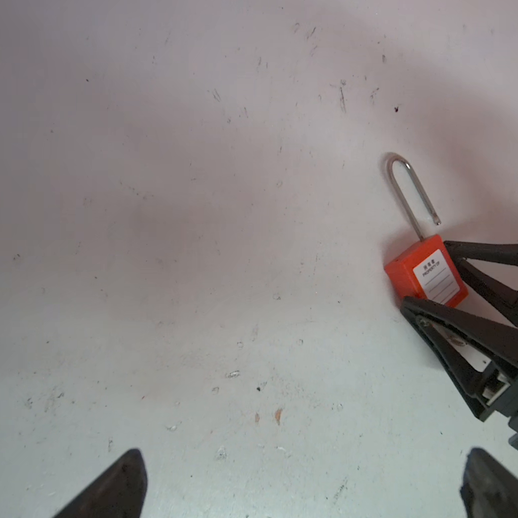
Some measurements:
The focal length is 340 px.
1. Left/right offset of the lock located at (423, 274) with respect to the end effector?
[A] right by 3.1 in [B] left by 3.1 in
[A]
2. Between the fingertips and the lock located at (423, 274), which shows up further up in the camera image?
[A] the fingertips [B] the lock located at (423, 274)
[B]
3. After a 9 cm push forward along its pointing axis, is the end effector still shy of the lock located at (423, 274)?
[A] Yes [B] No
[A]
